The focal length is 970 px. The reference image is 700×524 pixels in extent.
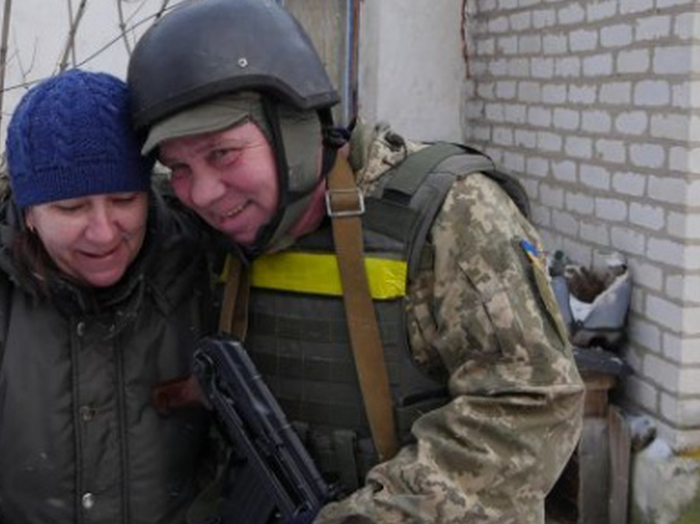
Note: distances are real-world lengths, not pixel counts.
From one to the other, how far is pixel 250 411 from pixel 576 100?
302 centimetres

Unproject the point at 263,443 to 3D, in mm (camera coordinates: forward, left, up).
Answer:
(1530, 137, -281)

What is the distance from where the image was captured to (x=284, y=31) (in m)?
1.55

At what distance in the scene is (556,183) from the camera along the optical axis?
14.4ft

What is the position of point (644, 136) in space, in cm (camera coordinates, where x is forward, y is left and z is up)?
(372, -107, 47)

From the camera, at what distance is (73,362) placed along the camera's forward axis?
1559 millimetres

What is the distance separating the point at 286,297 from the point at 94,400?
14.0 inches

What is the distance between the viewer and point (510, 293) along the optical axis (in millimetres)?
1476

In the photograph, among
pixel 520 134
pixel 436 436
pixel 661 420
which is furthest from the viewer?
pixel 520 134

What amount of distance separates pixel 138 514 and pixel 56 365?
0.28m

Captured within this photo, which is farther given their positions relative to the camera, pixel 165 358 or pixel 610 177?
pixel 610 177

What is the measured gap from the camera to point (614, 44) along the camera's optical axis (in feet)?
12.7

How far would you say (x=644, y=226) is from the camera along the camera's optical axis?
377 centimetres

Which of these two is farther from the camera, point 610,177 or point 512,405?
point 610,177

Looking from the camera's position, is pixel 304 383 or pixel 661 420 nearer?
pixel 304 383

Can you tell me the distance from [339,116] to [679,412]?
234cm

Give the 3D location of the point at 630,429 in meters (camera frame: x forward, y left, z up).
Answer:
(3.79, -1.01, -0.61)

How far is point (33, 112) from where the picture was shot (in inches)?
57.7

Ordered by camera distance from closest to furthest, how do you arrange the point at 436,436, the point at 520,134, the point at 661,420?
the point at 436,436, the point at 661,420, the point at 520,134

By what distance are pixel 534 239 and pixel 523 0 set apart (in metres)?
3.21

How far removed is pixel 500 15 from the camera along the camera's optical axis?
4753 millimetres

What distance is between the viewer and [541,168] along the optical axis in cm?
449

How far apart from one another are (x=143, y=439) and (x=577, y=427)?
0.68 metres
